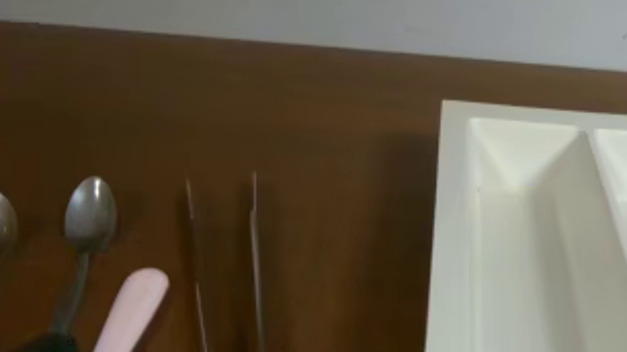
Can you tell how far the spot at pixel (68, 103) is from the camera?

approximately 0.538 m

What's the camera depth reading for the spot at pixel (378, 84)?

approximately 0.556 m

How far does the spot at pixel (373, 215) lie from the point of view of this shot?

approximately 0.407 m

